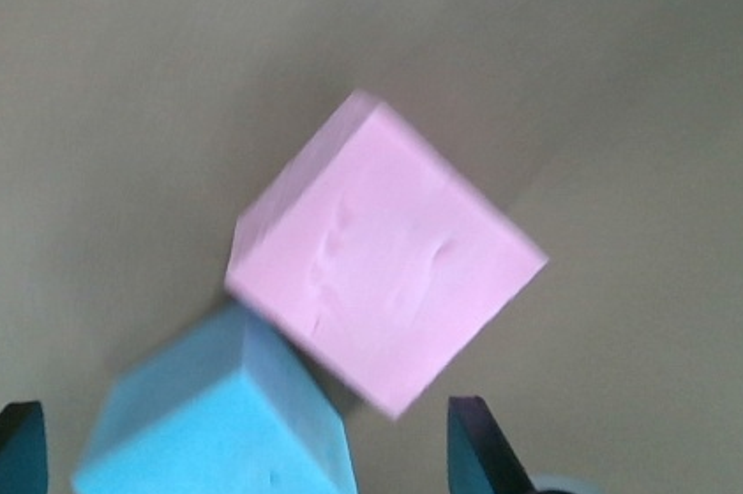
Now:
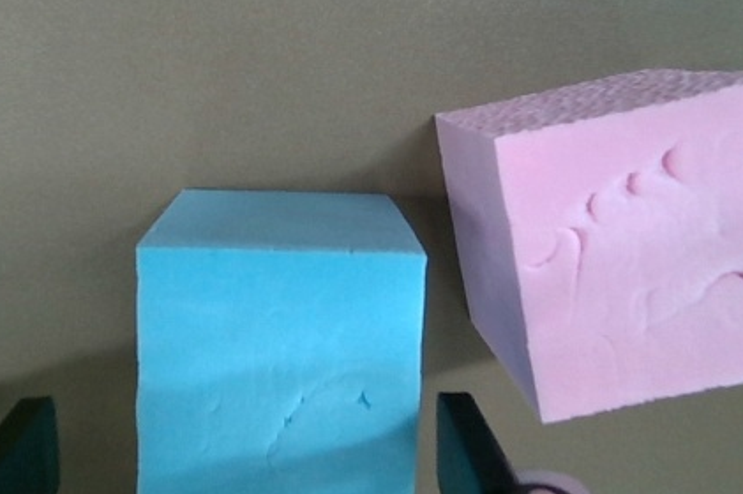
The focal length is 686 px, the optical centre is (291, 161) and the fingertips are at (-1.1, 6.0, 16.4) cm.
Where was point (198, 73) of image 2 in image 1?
[67, 295]
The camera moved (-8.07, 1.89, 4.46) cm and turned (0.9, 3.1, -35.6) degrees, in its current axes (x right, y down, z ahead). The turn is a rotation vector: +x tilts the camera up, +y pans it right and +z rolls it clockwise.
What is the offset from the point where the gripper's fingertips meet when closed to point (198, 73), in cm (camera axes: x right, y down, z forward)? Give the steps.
Same point in image 1: (67, 295)
Lens distortion: small
With the camera's turn undone = (67, 295) rotated by (-0.9, -3.1, 35.6) degrees = (-14, 138)
Parallax in x = -14 - 198 = -212 px
Pixels from centre = -14 - 291 = -305 px
Depth = (focal length * move right - pixels from centre * move ahead) / parallax = (686 * (-8.07) - (-305) * 4.46) / (-212) = (-5536.02 - (-1360.3)) / (-212) = -4175.72 / (-212) = 19.7 cm
Right of the camera = (x - centre x) * depth / focal length = (198 - 291) * 19.7 / 686 = -2.7 cm
Down from the camera = (y - centre y) * depth / focal length = (73 - 161) * 19.7 / 686 = -2.5 cm
Offset = (right, down, depth) - fingertips = (-2.7, -2.5, 19.7) - (-1.1, 6.0, 16.4) = (-1.6, -8.5, 3.3) cm
Between the fingers? no
